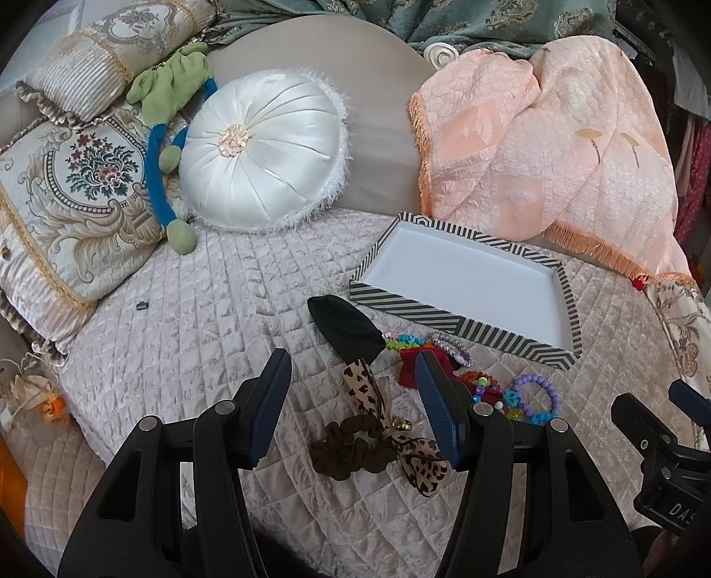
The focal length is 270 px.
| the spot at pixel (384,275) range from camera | 41.2 cm |
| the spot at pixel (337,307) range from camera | 31.1 cm |
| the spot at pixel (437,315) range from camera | 31.7 cm |
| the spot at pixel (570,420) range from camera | 22.0 cm |
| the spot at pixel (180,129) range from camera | 50.6 cm |
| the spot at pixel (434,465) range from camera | 16.9 cm |
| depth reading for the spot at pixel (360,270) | 37.5 cm |
